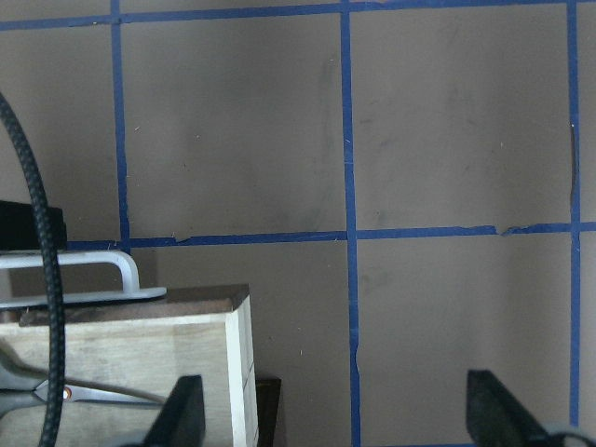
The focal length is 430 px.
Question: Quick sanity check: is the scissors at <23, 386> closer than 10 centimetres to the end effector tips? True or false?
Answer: False.

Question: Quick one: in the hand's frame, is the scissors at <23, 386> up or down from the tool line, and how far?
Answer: 9.0 centimetres down.

